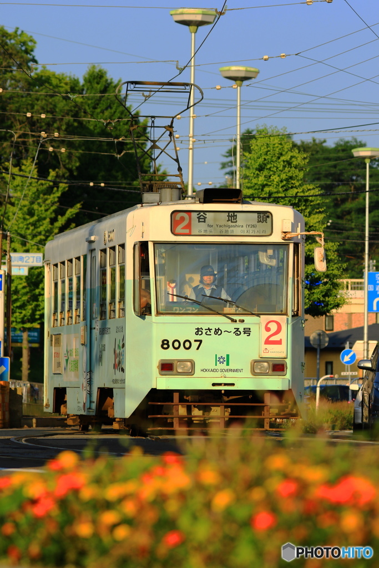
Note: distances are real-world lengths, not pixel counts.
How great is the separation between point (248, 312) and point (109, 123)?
123 ft

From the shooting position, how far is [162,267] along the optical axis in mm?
30187

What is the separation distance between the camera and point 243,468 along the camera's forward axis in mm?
11156

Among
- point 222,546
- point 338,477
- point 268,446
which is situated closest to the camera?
point 222,546

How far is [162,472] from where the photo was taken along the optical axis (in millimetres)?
11609

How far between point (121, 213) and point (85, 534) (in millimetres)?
22394

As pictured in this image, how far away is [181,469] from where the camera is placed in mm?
11523

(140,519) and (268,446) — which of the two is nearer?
(140,519)

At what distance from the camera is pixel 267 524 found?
30.3 feet

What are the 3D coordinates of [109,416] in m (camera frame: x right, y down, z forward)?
(-1.21, 1.99, 33.09)

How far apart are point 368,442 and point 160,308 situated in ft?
17.9

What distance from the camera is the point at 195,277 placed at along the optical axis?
30.2 meters

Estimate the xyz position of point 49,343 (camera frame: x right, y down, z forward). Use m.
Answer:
(-2.65, 1.12, 41.59)

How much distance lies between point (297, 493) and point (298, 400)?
20.3 metres

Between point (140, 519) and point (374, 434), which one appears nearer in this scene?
point (140, 519)

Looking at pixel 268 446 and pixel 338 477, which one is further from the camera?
pixel 268 446

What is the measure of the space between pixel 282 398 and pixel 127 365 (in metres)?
2.19

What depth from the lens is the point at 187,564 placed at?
918 centimetres

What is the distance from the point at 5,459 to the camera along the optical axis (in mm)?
25422

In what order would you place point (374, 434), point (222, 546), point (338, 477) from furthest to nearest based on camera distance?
point (374, 434) > point (338, 477) > point (222, 546)

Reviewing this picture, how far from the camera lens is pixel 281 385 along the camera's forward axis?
2994 cm

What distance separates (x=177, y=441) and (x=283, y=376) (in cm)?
193

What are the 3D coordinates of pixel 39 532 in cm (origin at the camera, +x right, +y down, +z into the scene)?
(-72, 120, 1062)
